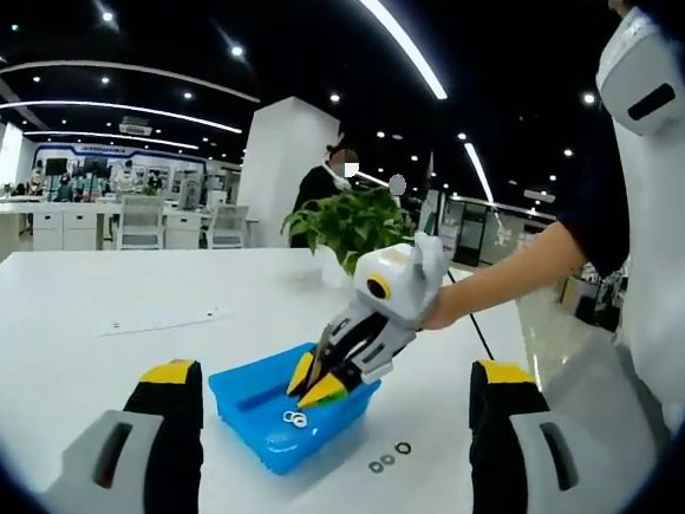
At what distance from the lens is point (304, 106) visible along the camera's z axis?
122.02 inches

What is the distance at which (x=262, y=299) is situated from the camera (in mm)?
593

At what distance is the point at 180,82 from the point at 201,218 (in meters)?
2.555

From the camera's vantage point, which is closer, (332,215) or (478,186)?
(332,215)

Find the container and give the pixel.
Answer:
(253,422)

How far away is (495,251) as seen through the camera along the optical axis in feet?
15.300

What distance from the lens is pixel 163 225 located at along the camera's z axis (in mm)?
2031

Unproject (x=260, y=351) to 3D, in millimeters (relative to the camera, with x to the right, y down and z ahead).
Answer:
(-133, 155, 372)

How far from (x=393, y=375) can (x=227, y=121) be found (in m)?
5.371

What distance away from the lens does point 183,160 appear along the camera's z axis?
467.2cm

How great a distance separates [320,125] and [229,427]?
389.1 cm

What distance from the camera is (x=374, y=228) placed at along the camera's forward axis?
70.6 centimetres

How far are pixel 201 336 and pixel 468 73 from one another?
3314mm

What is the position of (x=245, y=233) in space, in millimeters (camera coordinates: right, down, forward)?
(-1212, -293, 2932)

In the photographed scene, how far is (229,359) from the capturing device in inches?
12.83

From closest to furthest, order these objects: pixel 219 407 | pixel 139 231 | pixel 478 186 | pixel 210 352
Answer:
1. pixel 219 407
2. pixel 210 352
3. pixel 139 231
4. pixel 478 186

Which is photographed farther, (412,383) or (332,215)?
(332,215)

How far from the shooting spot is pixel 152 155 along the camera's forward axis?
4.061m
